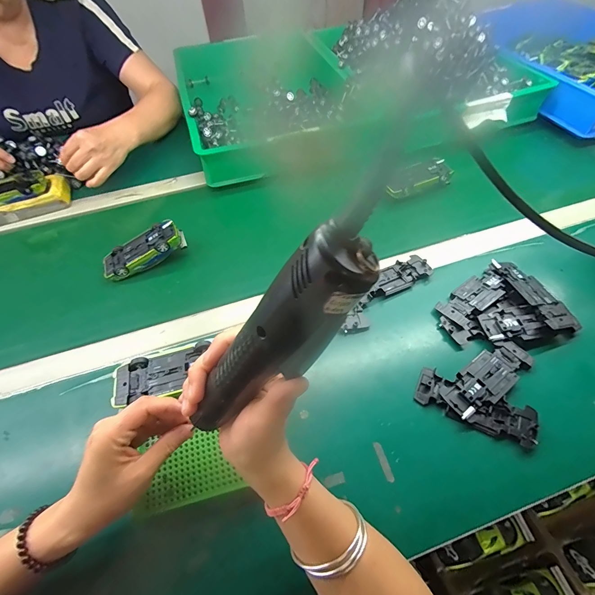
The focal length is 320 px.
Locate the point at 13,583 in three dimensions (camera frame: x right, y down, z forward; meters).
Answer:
(-0.221, 0.223, 0.246)

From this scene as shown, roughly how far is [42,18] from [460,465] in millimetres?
1079

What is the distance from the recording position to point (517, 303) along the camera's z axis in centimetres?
43.3

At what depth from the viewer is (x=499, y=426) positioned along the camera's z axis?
0.349 m

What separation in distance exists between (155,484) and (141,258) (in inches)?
12.39

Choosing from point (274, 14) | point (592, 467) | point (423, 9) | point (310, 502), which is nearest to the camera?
point (310, 502)

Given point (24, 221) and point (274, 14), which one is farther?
point (274, 14)

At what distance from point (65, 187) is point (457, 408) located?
2.496 ft

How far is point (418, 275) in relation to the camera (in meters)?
0.467

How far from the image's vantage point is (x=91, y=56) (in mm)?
672

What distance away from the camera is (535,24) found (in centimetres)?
88.6

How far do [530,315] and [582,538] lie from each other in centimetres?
30.8

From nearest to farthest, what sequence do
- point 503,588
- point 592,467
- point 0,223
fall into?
point 592,467, point 503,588, point 0,223

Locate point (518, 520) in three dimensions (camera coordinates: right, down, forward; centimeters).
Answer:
(30.7, 30.9, 43.8)

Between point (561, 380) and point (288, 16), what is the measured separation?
1619mm

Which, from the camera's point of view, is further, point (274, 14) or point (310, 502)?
point (274, 14)

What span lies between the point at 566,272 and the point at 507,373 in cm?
22.4

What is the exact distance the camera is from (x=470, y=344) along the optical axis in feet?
1.339

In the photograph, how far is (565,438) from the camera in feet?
1.130

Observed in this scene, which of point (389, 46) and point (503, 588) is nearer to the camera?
point (503, 588)

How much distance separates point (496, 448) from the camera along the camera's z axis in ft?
1.115

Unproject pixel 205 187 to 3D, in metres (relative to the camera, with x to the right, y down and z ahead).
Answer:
(-0.186, -0.221, 0.635)

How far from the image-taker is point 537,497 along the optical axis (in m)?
0.316
